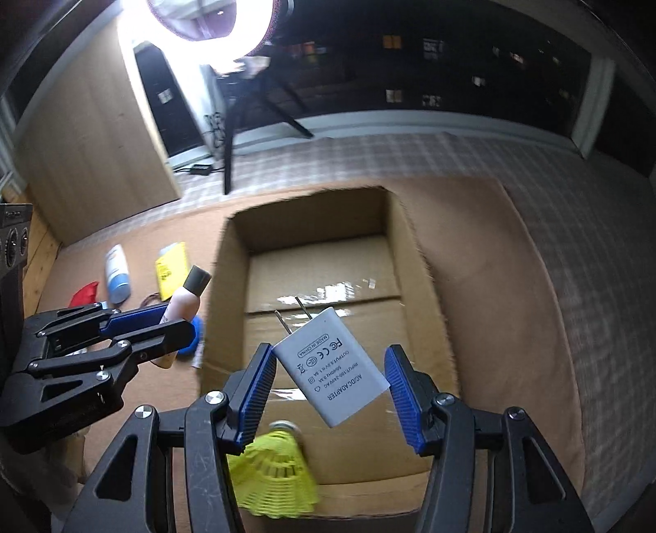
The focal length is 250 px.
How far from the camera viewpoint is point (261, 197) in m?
0.344

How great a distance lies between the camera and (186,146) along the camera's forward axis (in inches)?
17.57

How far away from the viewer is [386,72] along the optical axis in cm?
33.9

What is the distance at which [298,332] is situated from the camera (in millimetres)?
112

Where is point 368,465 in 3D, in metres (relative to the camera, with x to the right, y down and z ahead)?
(0.031, 0.146, 0.162)

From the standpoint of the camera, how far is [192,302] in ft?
0.465

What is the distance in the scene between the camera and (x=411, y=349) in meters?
0.204

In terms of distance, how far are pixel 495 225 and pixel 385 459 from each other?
28.7 cm

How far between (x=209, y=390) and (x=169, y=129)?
548mm

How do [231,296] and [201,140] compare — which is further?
[201,140]

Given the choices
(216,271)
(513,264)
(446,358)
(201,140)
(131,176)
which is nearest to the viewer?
(446,358)

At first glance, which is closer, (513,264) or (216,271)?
(216,271)

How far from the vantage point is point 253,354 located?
8.94 inches

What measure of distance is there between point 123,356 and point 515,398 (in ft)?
0.952

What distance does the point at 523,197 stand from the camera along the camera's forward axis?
0.286 metres

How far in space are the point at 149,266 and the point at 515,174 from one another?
613 mm

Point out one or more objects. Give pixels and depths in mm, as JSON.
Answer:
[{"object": "white charger", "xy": [333, 371], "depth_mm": 105}, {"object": "open cardboard box", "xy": [316, 222], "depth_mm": 256}]

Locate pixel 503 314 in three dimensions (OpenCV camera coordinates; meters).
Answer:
(0.174, 0.032, 0.208)
